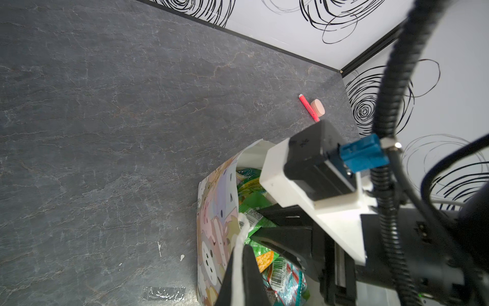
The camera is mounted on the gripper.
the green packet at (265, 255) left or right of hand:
Right
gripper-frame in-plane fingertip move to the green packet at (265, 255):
Right 2.6 cm, down 9.6 cm
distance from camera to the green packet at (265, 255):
19.5 cm
